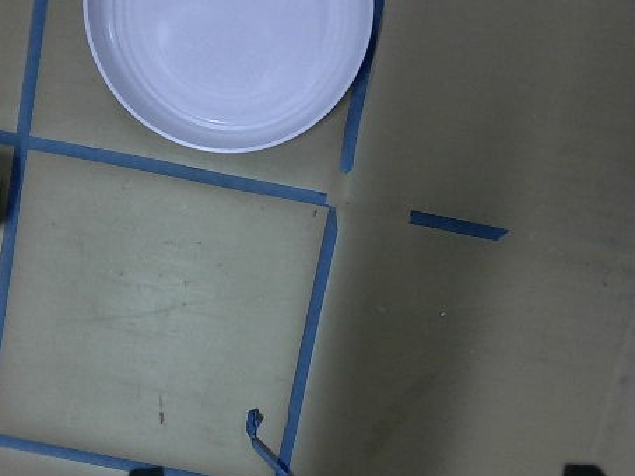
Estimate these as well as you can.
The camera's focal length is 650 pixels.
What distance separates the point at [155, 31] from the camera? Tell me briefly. It's 464 millimeters away.
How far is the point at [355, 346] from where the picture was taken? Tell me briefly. 502 millimeters from the camera.
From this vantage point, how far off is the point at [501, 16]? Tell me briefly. Roughly 464 millimeters from the viewpoint.
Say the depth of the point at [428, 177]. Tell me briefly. 482 millimeters.
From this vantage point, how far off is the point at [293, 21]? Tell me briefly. It's roughly 461 millimeters from the lens.
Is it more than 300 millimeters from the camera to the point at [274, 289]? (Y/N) Y
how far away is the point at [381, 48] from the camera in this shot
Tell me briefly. Approximately 468 millimeters.
